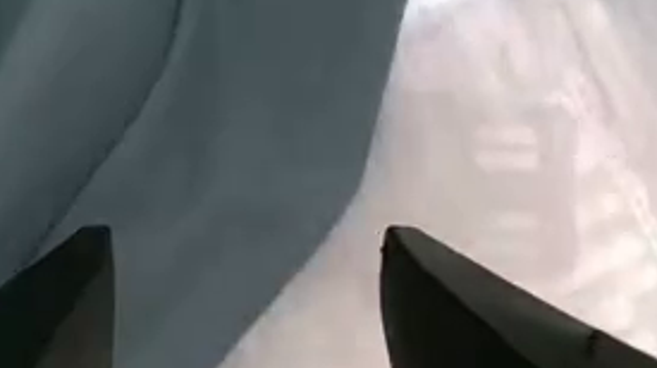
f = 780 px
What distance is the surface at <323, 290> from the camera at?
0.160 metres
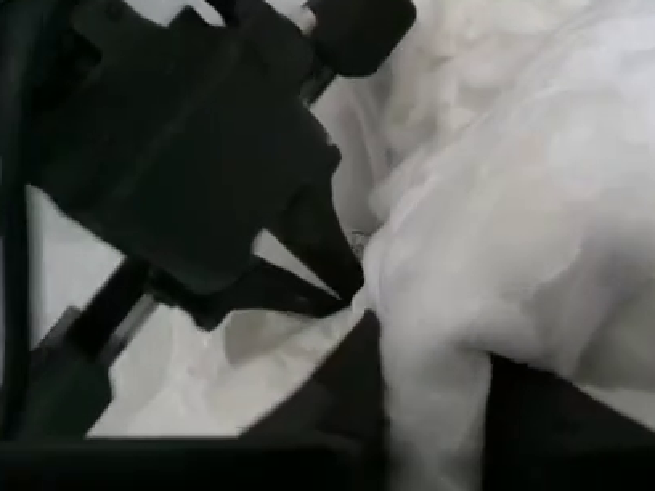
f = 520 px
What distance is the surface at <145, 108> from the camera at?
0.123 metres
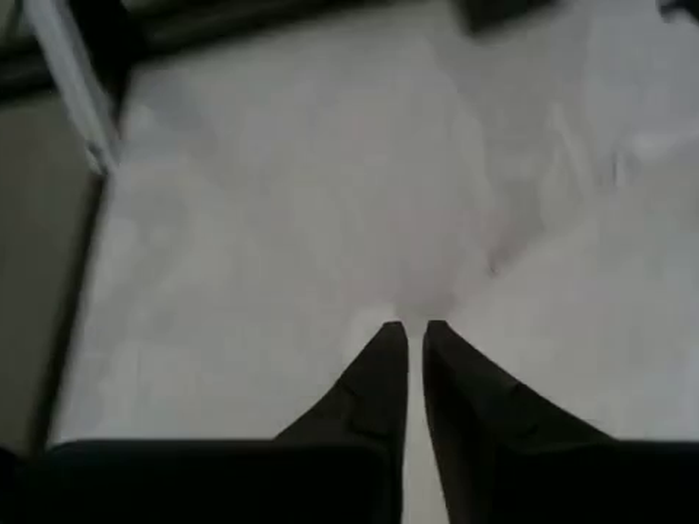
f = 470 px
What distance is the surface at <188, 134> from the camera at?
0.358 metres
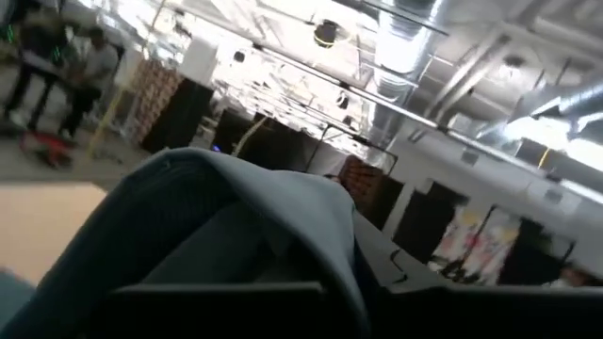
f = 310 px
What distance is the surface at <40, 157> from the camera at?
3.033 metres
